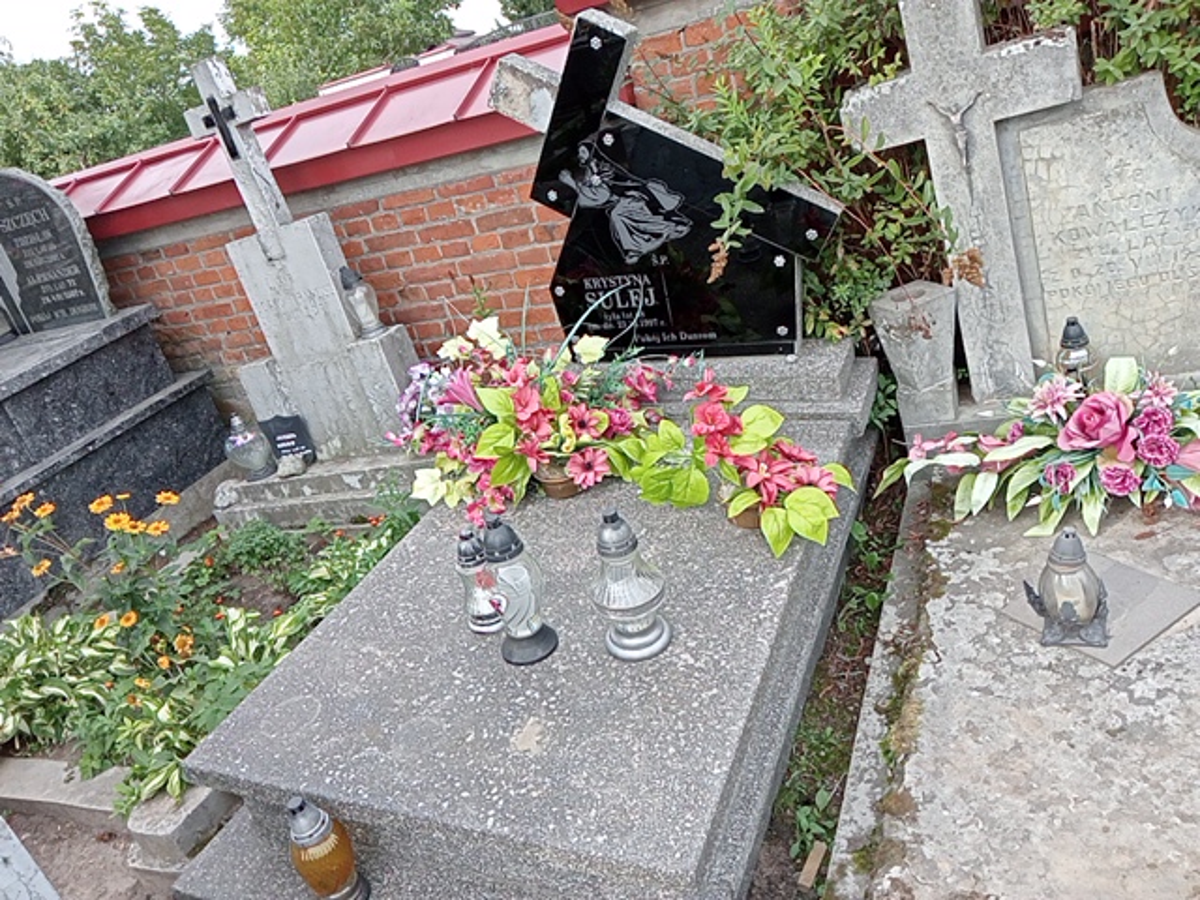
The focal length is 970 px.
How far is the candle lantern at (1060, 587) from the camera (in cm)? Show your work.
Endpoints: (1063, 528), (1104, 647)
Actual span ~ 19.8 cm
Span in pixels = sqrt((1104 - 1063)**2 + (647 - 528)**2) = 126 px
Distance = focal length * actual span / span in pixels = 970 * 19.8 / 126 = 152.4 cm
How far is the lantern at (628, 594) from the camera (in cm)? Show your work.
Endpoints: (608, 511), (645, 659)
Actual span ~ 25.9 cm
Span in pixels = sqrt((645 - 608)**2 + (659 - 511)**2) = 153 px
Distance = focal length * actual span / span in pixels = 970 * 25.9 / 153 = 164.2 cm
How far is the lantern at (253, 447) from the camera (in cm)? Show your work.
Endpoints: (228, 429), (274, 472)
Actual span ~ 21.8 cm
Span in pixels = sqrt((274 - 228)**2 + (472 - 429)**2) = 63 px
Distance = focal length * actual span / span in pixels = 970 * 21.8 / 63 = 335.7 cm
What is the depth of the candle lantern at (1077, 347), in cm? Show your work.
Endpoints: (1076, 317), (1072, 378)
Actual span ~ 13.2 cm
Span in pixels = sqrt((1076 - 1072)**2 + (378 - 317)**2) = 61 px
Distance = focal length * actual span / span in pixels = 970 * 13.2 / 61 = 209.9 cm
